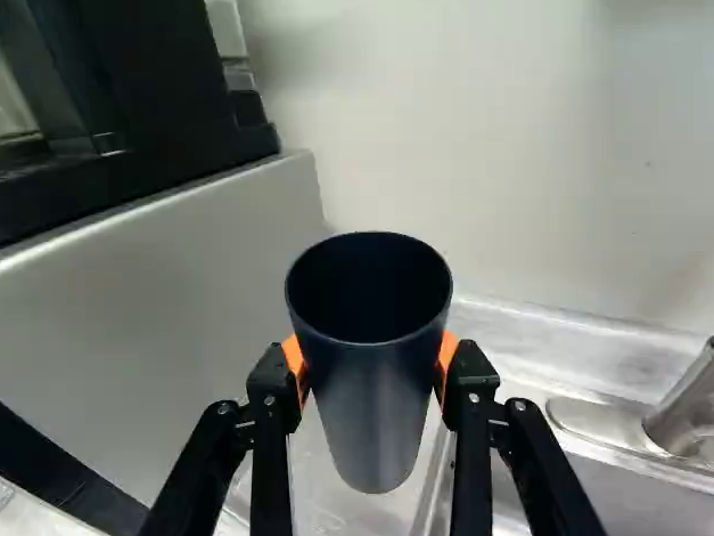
If I'm looking through this camera, how far away is the spot at pixel <434, 205> (inches)?
Answer:
16
How far is the spot at pixel <674, 152> from where the picture was taken (inches)?
Answer:
10
In this image, which is closer: the spot at pixel <211, 356> or the spot at pixel <506, 368>?
Answer:
spot at pixel <211, 356>
The spot at pixel <609, 300> is how far from the camera (inches)?
Answer:
14
Looking at this photo, is the spot at pixel <203, 463> farther from the camera than the spot at pixel <138, 435>? Yes or no?
Answer:
No.
What's the as-the-crow-flies distance from the spot at pixel <203, 463> to the spot at pixel <506, 368> (inches)?
Answer:
18
